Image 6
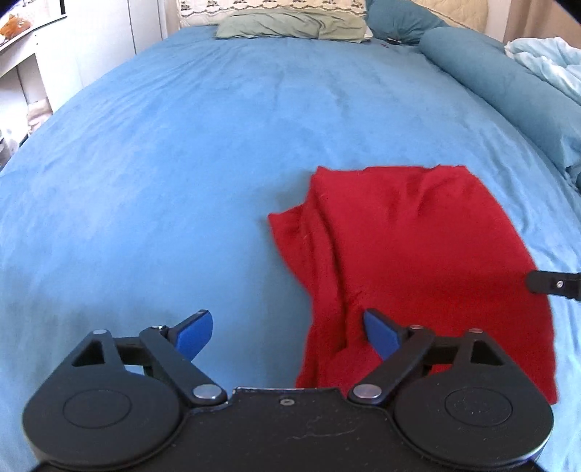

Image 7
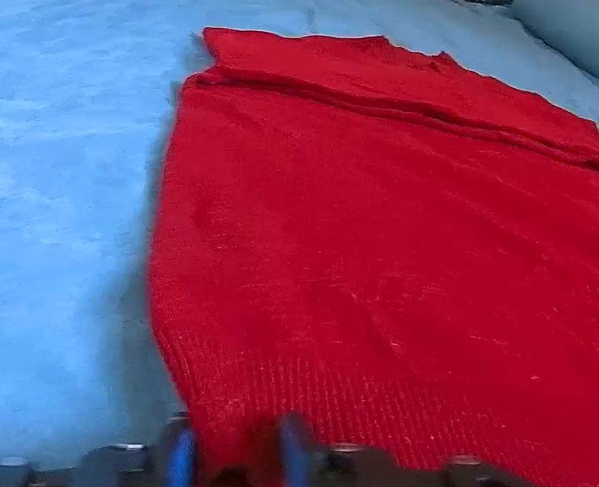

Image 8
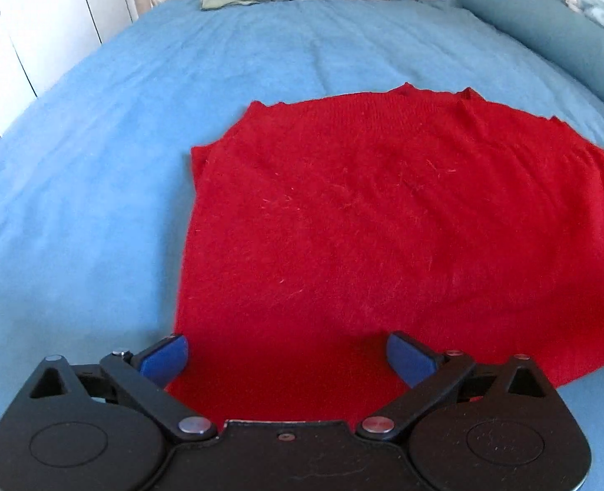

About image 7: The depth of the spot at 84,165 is 274 mm.
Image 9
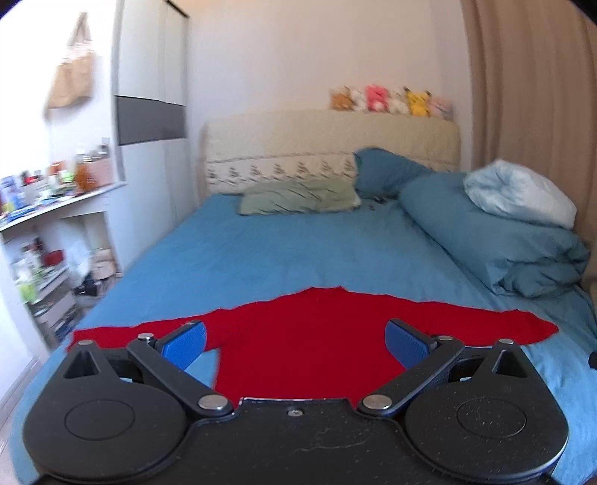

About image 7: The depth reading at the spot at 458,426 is 173 mm.
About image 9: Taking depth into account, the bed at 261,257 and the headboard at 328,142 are 1099 mm apart.
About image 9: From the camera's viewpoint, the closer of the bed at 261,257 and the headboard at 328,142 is the bed.
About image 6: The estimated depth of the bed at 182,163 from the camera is 278 mm.
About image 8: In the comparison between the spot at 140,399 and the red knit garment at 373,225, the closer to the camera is the spot at 140,399.
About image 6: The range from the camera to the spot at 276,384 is 158 mm.
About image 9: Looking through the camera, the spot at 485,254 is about 663 mm away.
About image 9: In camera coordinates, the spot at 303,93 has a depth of 1663 mm.
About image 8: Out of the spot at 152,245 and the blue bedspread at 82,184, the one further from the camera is the blue bedspread at 82,184.
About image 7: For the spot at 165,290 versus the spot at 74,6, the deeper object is the spot at 74,6.
